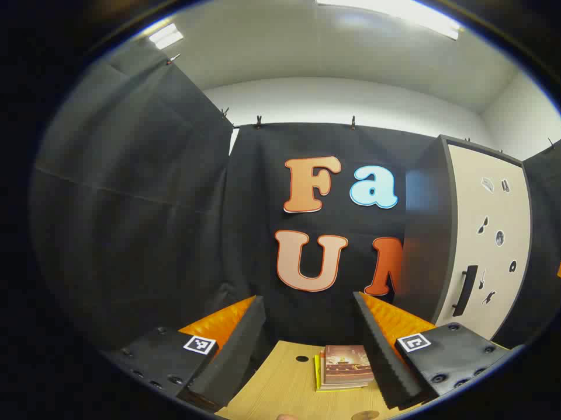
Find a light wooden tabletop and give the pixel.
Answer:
(290, 385)

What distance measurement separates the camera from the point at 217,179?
960 millimetres

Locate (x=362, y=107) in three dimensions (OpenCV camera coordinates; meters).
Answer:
(0.624, -0.961, 1.188)

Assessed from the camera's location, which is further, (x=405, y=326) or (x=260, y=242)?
(x=260, y=242)

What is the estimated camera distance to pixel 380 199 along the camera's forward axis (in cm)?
80.7

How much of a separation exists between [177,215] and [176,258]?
0.619ft

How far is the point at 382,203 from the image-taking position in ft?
2.625

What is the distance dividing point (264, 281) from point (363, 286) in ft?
1.614

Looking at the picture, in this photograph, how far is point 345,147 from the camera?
3.123 feet

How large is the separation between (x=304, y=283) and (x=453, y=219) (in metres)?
0.694

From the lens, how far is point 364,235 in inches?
30.55

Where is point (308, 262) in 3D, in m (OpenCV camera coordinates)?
(0.127, 0.277, 0.830)

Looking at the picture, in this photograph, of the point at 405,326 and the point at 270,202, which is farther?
the point at 270,202

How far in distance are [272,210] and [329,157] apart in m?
0.444

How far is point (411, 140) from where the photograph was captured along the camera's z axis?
84.6 cm

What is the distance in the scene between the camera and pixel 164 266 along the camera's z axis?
1.840ft

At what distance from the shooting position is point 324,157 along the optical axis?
0.962 m
